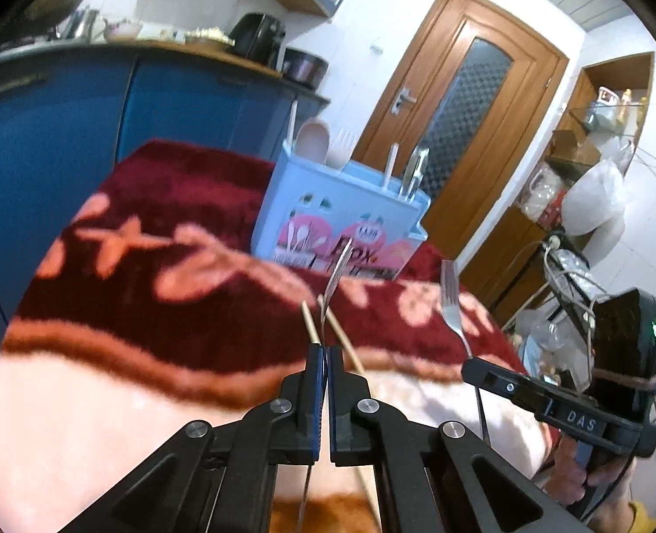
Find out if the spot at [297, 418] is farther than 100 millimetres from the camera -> no
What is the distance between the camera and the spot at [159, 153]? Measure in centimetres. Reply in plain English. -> The spot at [159, 153] is at a depth of 36.1 centimetres.
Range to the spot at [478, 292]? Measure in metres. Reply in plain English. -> Along the camera's viewing axis, the spot at [478, 292] is 1.211 metres out.
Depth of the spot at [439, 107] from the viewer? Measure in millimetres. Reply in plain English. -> From where the picture was taken, the spot at [439, 107] is about 1238 millimetres away.
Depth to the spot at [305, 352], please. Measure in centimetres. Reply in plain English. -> Seen from the camera, the spot at [305, 352] lies at a depth of 19.1 centimetres.
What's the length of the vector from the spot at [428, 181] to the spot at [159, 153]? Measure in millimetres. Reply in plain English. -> The estimated distance from the spot at [159, 153] to the spot at [428, 181] is 1426 millimetres.
